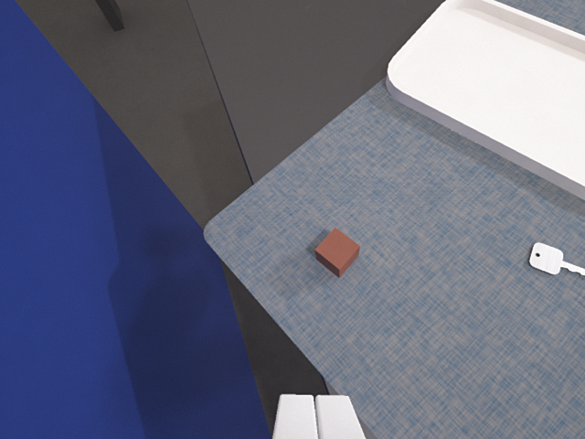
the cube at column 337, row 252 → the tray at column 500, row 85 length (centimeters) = 27
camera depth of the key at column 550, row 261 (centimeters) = 34
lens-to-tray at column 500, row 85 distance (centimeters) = 42
